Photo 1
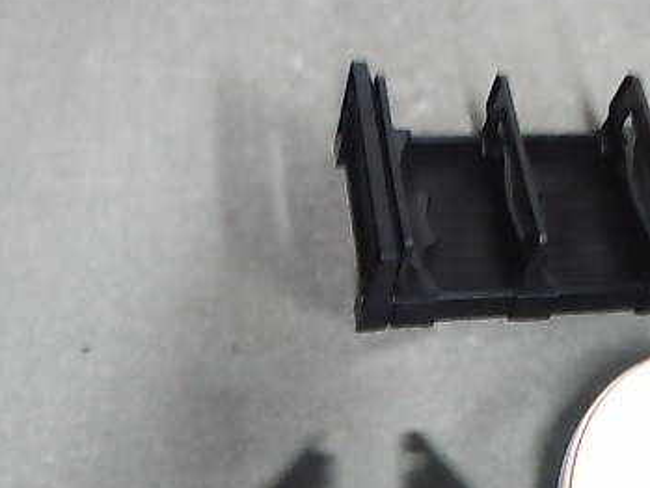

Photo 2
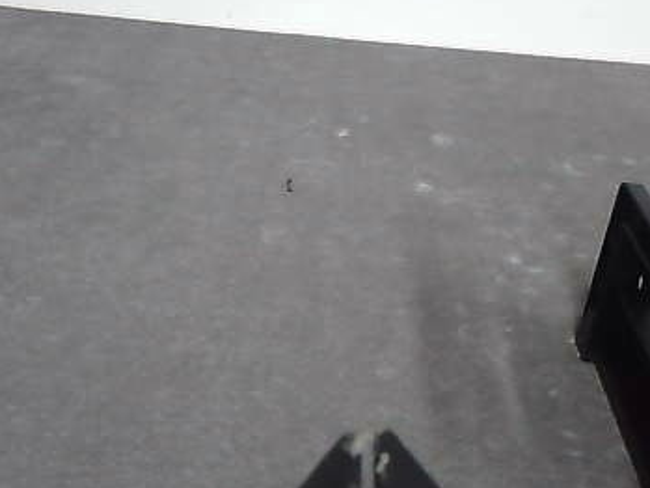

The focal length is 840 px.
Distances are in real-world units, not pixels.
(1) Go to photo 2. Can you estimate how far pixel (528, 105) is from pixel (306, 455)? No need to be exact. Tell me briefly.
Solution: As the crow flies, pixel (306, 455) to pixel (528, 105) is 0.39 m.
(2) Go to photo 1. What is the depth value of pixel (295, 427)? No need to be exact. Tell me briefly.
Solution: The photo places pixel (295, 427) at a depth of 0.42 m.
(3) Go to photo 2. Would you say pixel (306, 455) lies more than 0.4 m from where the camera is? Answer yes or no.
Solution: No
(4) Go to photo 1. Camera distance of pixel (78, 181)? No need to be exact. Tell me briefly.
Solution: The camera's distance to pixel (78, 181) comes out to 0.47 m.
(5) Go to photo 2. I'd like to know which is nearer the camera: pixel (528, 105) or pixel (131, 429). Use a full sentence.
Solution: Of pixel (528, 105) and pixel (131, 429), the lower depth value goes to pixel (131, 429).
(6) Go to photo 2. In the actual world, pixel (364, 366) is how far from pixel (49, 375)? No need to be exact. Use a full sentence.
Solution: Taking depth into account, pixel (364, 366) and pixel (49, 375) are 0.12 m apart.
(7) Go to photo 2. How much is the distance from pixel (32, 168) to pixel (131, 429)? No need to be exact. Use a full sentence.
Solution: Measured in 3D, the distance from pixel (32, 168) to pixel (131, 429) is 0.22 m.
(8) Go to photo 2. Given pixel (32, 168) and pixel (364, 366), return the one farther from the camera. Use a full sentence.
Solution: Of pixel (32, 168) and pixel (364, 366), the one with the larger depth is pixel (32, 168).
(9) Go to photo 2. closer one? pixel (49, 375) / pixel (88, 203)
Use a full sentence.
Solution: Comparing pixel (49, 375) with pixel (88, 203), the nearer to the camera is pixel (49, 375).
